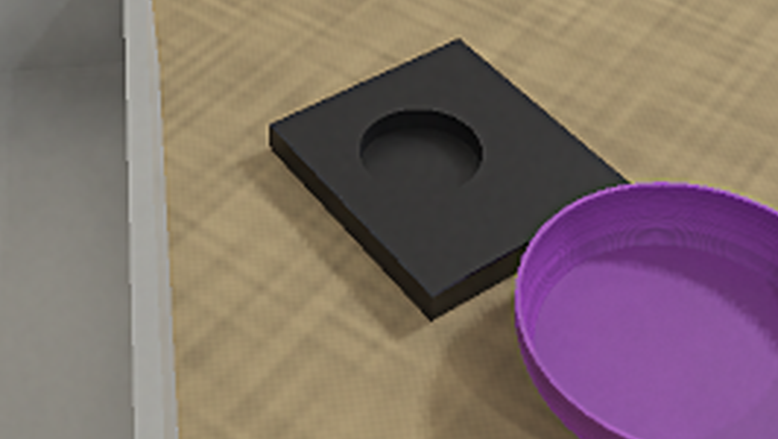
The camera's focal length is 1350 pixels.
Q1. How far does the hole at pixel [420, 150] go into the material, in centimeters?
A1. 0.7

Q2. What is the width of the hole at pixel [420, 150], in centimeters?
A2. 3.5

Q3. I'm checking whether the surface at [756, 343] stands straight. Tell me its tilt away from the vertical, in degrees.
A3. 90

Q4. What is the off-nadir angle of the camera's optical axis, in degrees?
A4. 43

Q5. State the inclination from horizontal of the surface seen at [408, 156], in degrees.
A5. 0

